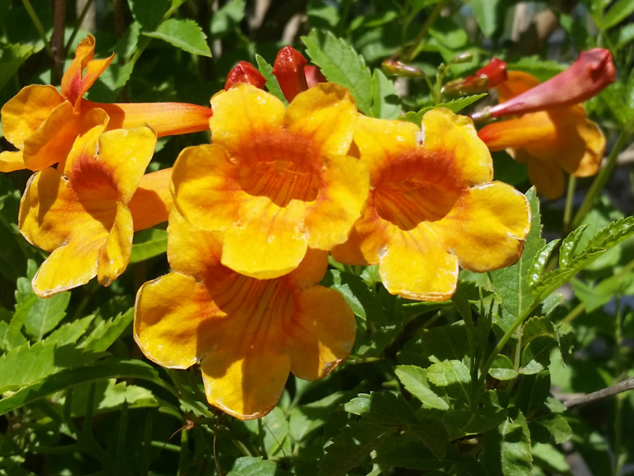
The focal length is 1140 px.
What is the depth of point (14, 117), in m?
0.273
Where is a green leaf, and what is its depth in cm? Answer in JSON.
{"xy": [519, 272], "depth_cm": 26.7}
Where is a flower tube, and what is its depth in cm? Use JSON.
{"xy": [67, 112], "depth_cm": 26.2}
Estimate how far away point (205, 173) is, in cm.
23.7
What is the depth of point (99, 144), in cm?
24.7
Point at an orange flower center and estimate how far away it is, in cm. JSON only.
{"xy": [415, 192], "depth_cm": 26.7}
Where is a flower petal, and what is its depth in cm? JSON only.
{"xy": [487, 227], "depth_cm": 24.4}
